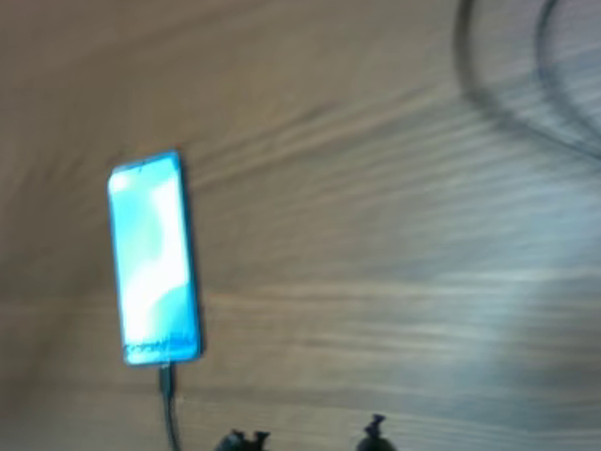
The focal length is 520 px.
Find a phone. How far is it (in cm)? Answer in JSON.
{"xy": [159, 313], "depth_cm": 40.4}
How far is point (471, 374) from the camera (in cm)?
31.4
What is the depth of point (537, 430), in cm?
29.8
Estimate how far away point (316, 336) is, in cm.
35.7
